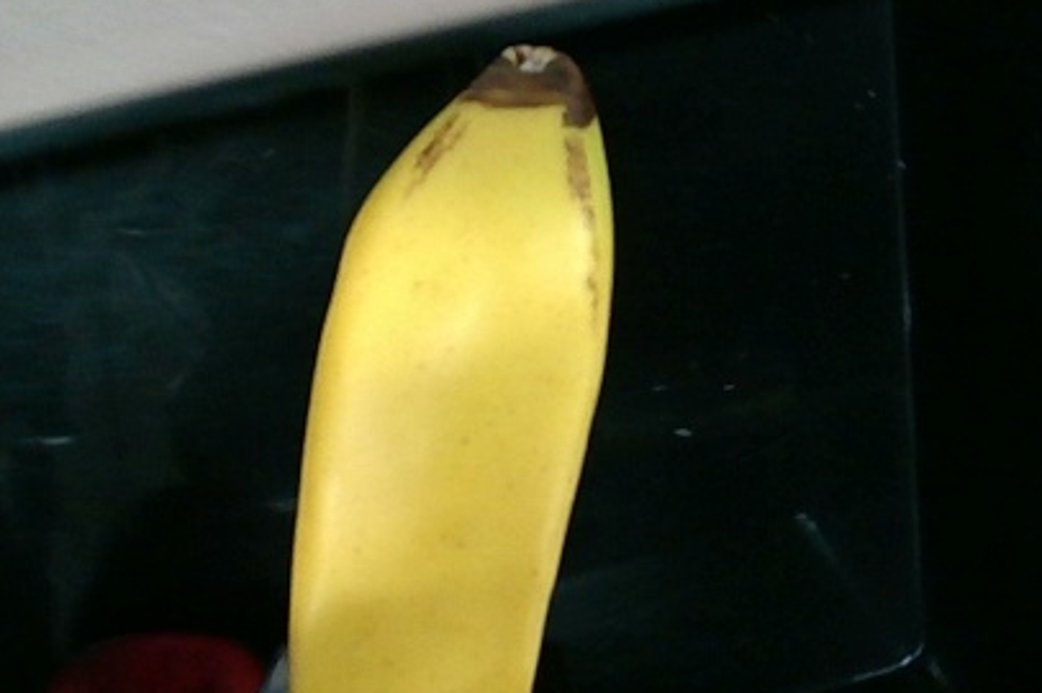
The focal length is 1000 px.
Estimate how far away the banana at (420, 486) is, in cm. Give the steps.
Physical size ≈ 3.2 cm
Edges: (300, 465), (568, 513)
Size in the image = √((568 - 300)² + (513 - 465)²) = 272 px
Distance = focal length · physical size / size in the image = 1000 · 3.2 / 272 = 11.8 cm
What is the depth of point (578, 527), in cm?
28.5
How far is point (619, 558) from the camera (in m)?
0.290
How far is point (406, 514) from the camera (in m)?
0.114
